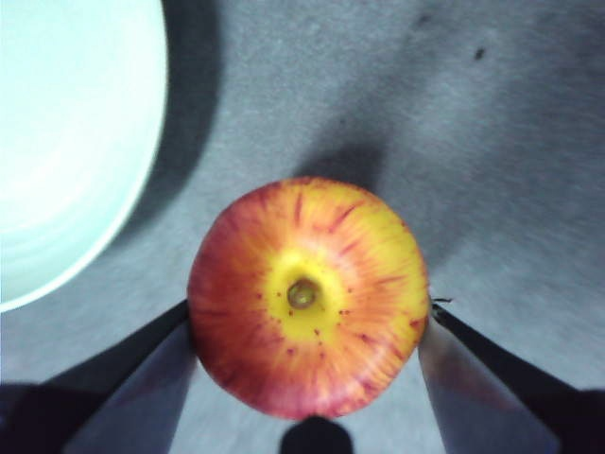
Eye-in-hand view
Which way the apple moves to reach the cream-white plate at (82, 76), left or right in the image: left.
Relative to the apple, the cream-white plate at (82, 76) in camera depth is farther.
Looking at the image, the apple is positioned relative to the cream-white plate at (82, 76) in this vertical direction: down.
